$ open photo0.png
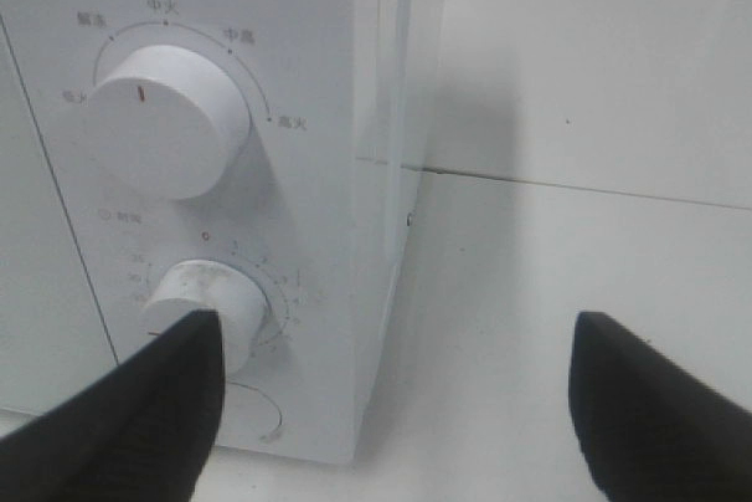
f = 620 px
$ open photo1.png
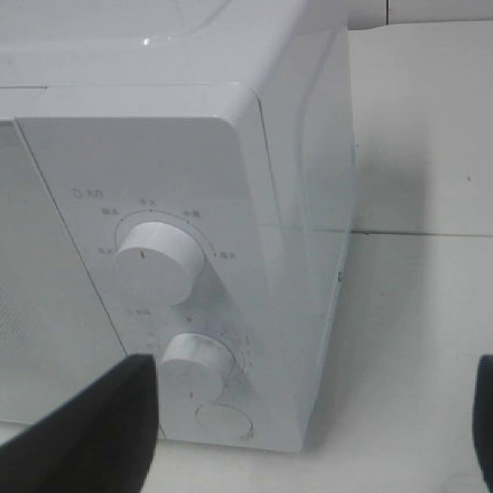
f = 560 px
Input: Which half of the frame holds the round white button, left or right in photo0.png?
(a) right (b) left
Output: b
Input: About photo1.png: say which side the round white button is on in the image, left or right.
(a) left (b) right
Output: a
